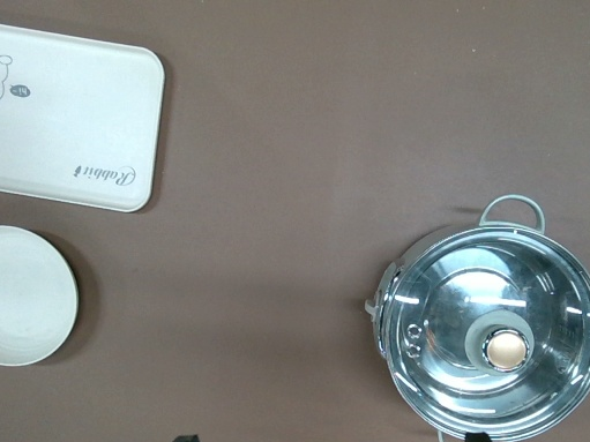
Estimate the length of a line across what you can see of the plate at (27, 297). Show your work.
Physical size ≈ 18.3 cm
Edges: (35, 233), (35, 362)
Size in pixels = 362 - 233 = 129 px
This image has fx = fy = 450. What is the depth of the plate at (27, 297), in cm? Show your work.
Depth = focal length * physical size / size in pixels = 450 * 18.3 / 129 = 63.8 cm
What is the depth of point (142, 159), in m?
0.610
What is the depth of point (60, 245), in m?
0.631
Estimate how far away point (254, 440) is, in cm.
64.7
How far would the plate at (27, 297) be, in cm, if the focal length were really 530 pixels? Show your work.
Depth = focal length * physical size / size in pixels = 530 * 18.3 / 129 = 75.2 cm
